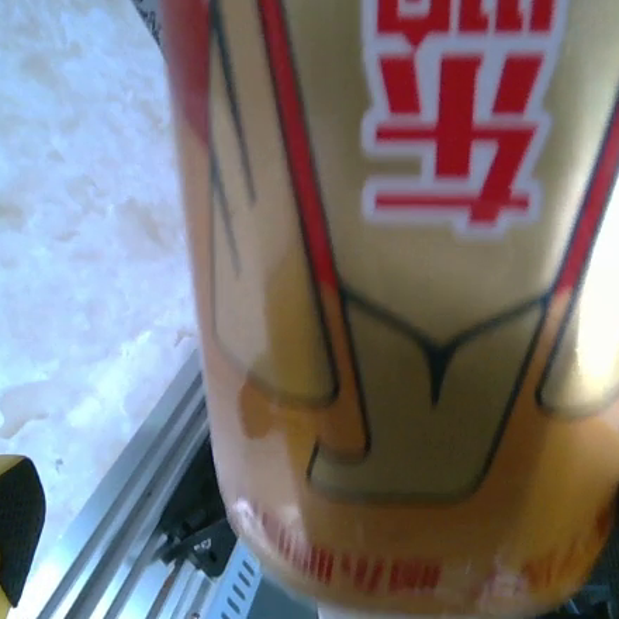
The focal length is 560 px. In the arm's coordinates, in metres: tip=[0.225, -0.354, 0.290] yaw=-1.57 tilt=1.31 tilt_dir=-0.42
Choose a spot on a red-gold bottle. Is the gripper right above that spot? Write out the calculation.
Red-gold bottle: pixel (441, 147)
Going straight down, the gripper lands: left of the picture
Error right in the picture ~ -0.046 m (as if seen from straight overhead; perspective puts the point's pixel right of the landing spot)
Error up in the picture ~ 0.013 m
Picture right, in the arm's axes = (cos(yaw), sin(yaw)) = (cos(-1.57), sin(-1.57)) = (0.001, -1.000)
Picture up, in the arm's axes = (-sin(yaw), cos(yaw)) = (1.000, 0.001)
Move = error right * picture right + error up * picture up = -0.046 * (0.001, -1.000) + 0.013 * (1.000, 0.001) = (0.013, 0.046) m
Target = tip + move = (0.225, -0.354) + (0.013, 0.046) = (0.238, -0.308) m
Distance to move = sqrt(0.013**2 + 0.046**2) = 0.048 m
Lined up (within 0.02 m)? 0.048 >= 0.02, so no
